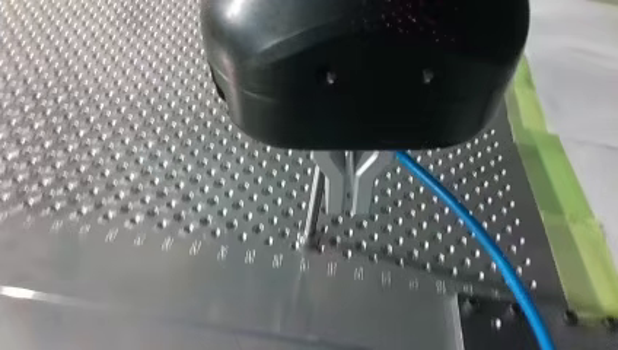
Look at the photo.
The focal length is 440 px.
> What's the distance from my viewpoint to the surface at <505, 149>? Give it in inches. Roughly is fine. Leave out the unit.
17
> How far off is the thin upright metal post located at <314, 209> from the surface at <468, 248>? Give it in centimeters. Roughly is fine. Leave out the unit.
13
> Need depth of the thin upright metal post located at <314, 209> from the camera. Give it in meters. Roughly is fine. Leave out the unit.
0.31
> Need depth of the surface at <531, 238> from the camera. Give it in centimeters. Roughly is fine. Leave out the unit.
36
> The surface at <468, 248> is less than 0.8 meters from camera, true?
yes
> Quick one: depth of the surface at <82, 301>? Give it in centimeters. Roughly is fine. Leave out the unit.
28
